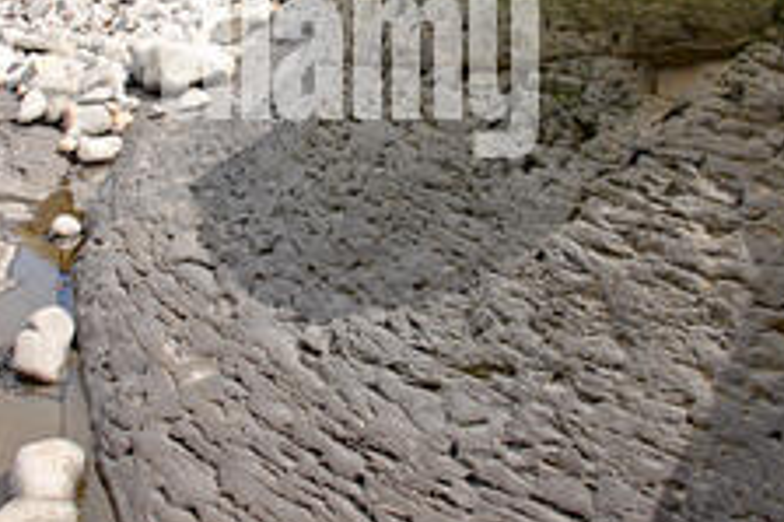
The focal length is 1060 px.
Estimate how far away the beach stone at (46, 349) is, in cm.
432.8
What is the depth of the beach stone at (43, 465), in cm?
346.9
